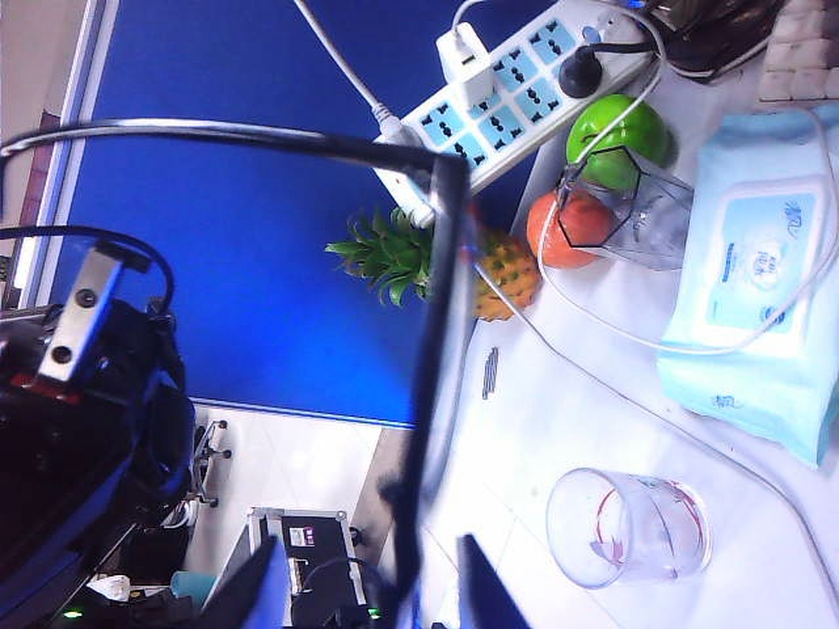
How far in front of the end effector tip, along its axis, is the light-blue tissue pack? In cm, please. 31.6
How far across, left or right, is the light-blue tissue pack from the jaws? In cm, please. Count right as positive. 22.5
